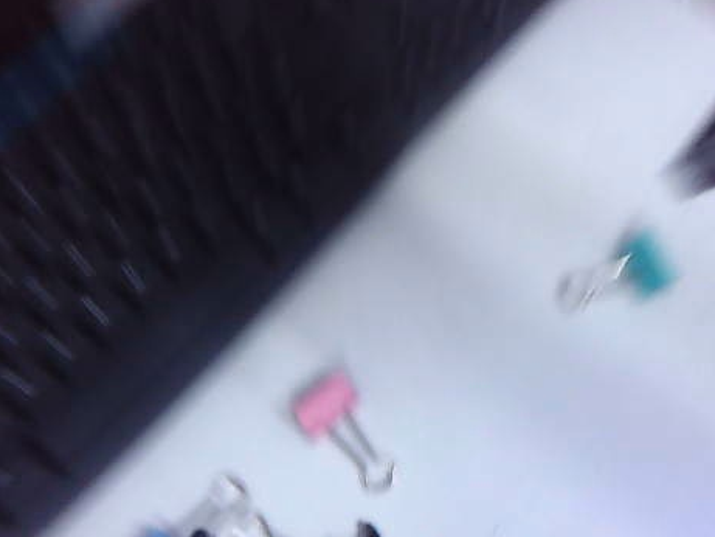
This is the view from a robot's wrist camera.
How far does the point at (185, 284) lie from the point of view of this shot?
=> About 0.278 m
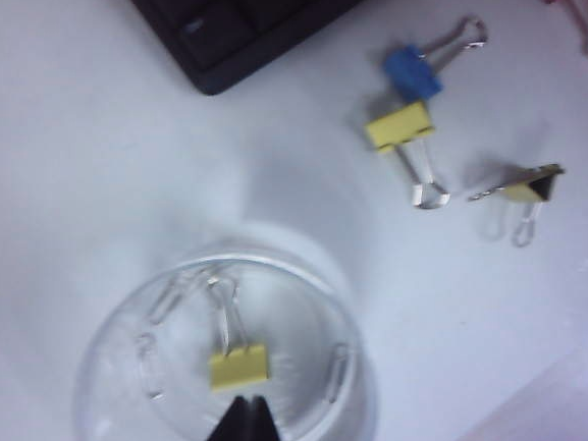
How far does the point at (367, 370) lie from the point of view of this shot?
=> About 0.215 m
